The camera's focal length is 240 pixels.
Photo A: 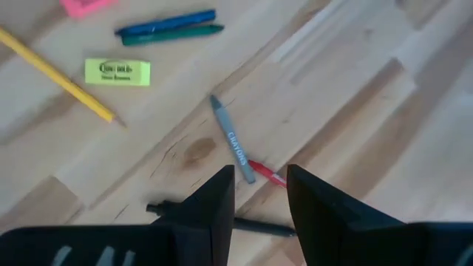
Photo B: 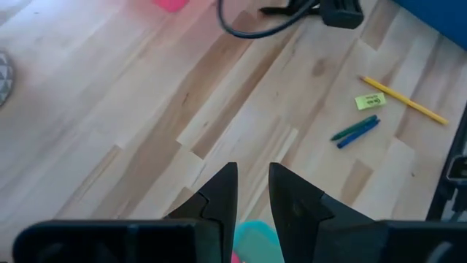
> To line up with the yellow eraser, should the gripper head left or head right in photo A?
left
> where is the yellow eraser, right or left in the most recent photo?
right
